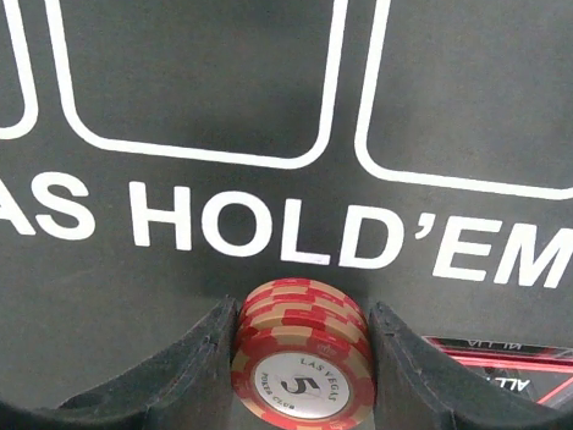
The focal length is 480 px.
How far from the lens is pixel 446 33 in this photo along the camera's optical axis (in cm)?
11.8

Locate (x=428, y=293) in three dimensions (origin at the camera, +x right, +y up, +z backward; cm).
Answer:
(4.7, -2.6, -15.4)

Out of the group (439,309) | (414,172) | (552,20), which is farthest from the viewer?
(439,309)

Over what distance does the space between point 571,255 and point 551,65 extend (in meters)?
0.06

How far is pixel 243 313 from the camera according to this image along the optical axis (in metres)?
0.13

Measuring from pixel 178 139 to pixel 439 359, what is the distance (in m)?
0.09

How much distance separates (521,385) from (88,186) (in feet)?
0.54

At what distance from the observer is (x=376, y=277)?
0.15 m

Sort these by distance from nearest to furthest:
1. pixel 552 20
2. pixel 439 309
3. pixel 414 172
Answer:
pixel 552 20 < pixel 414 172 < pixel 439 309

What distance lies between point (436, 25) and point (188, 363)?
3.80 inches

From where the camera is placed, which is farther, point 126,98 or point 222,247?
point 222,247

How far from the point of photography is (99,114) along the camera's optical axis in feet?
0.44

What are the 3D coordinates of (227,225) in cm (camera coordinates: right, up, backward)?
(-1.8, -0.3, -14.7)

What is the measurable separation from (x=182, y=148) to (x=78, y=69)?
32mm

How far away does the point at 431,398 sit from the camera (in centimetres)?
7.5

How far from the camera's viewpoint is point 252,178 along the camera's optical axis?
13.9 centimetres

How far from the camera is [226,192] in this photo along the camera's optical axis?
0.466 feet

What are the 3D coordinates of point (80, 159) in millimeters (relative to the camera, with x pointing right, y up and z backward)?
(-58, 16, -140)

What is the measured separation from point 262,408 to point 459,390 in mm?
68

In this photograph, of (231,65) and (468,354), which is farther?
(468,354)

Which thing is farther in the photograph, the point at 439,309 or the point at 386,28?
the point at 439,309

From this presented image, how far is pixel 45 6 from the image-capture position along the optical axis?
0.399 ft

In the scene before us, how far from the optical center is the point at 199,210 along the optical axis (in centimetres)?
14.5
